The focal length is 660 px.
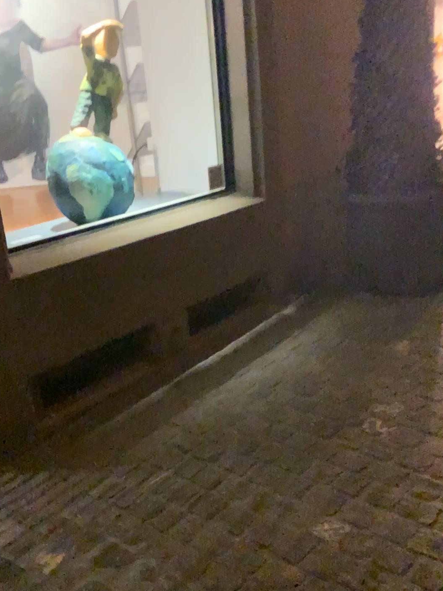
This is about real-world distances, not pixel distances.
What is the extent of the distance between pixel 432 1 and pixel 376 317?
153cm

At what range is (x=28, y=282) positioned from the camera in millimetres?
2330

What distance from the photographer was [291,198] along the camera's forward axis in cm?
368

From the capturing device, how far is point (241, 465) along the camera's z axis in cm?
220

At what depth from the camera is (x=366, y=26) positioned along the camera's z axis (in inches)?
128

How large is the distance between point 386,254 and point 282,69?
1145 millimetres

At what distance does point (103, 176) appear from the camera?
117 inches

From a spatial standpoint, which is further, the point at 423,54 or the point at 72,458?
the point at 423,54

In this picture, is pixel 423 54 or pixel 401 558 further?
pixel 423 54

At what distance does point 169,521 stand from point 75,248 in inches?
44.3

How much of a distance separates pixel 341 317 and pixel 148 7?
200cm

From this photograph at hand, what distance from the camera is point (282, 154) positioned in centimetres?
362

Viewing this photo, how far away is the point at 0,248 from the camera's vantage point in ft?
7.47

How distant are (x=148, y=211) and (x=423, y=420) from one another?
157 centimetres

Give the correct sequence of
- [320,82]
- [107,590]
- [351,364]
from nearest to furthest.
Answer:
1. [107,590]
2. [351,364]
3. [320,82]

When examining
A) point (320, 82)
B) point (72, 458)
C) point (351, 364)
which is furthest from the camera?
point (320, 82)

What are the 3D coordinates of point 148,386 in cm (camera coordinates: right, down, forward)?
(-31, 38, 275)

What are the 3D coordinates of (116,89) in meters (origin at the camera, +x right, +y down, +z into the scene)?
(-0.50, -0.98, 3.13)

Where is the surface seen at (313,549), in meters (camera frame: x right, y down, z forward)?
(0.25, 0.70, 1.81)

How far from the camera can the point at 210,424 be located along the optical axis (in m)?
2.46

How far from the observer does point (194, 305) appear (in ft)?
10.8

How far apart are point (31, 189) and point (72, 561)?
9.20 ft
